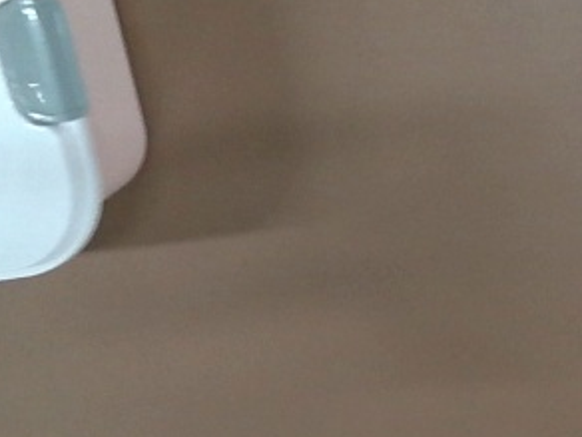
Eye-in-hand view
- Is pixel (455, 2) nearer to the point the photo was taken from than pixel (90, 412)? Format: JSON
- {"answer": true}
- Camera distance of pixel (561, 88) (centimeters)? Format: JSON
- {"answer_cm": 52.6}
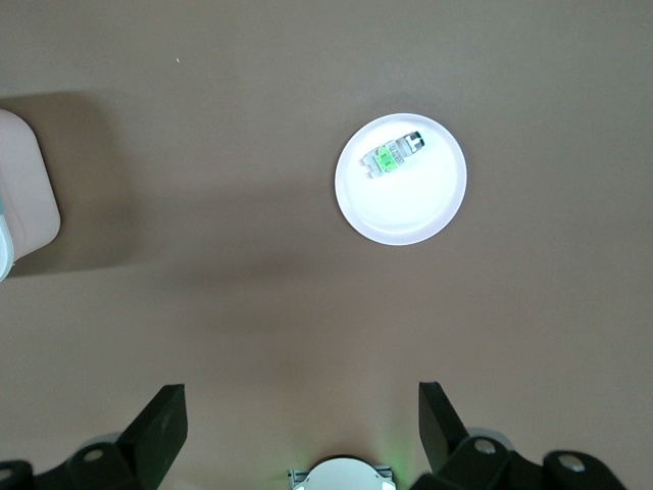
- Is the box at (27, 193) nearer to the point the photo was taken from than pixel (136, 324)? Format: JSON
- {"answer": true}
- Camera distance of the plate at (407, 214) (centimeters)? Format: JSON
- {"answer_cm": 58.0}
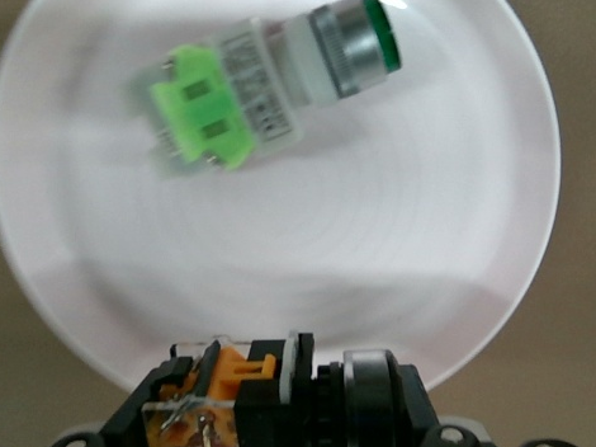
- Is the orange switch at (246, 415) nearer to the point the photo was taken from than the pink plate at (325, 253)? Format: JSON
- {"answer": true}
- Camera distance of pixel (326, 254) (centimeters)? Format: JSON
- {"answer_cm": 18.5}
